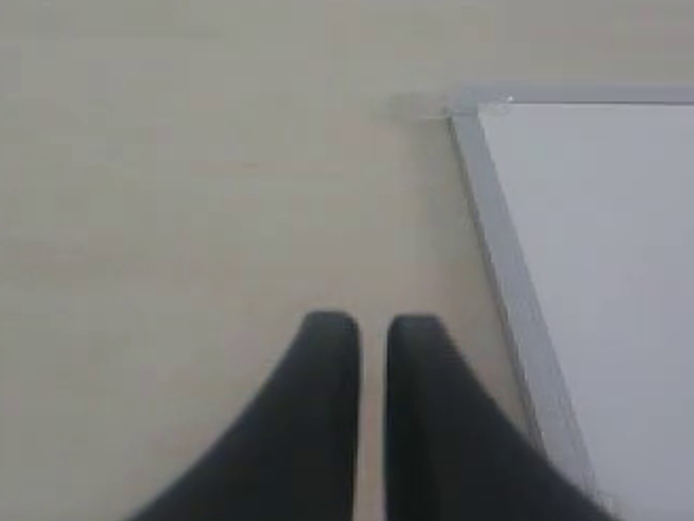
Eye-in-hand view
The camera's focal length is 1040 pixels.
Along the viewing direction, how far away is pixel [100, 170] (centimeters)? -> 47.8 centimeters
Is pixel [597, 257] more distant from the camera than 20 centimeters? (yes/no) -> yes
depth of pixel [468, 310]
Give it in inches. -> 16.1 inches
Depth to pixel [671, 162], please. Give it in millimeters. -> 497 millimeters
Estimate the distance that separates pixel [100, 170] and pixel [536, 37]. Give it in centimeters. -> 26.5 centimeters
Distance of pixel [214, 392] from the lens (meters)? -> 0.375 meters
